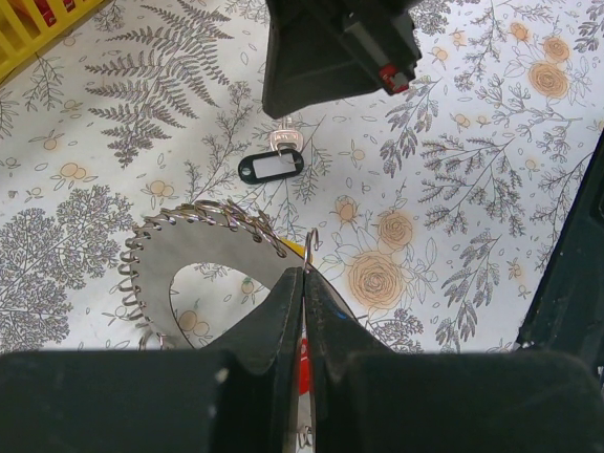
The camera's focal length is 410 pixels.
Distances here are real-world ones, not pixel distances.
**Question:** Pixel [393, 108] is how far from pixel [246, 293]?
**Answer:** Approx. 19.1cm

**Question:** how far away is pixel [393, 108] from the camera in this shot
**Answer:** Approx. 33.6cm

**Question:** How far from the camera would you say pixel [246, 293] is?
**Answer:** Approx. 27.1cm

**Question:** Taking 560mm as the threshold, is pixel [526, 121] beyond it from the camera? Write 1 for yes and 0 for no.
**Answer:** 0

